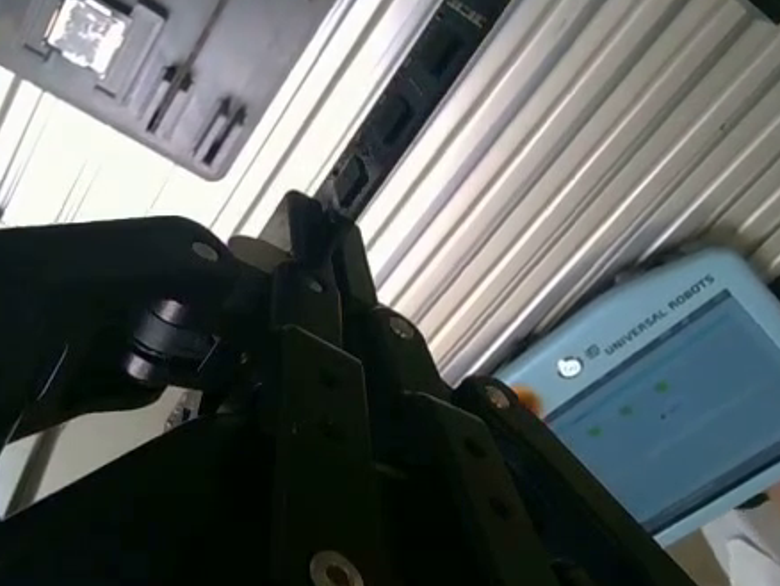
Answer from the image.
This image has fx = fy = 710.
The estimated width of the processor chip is 3.6 cm.
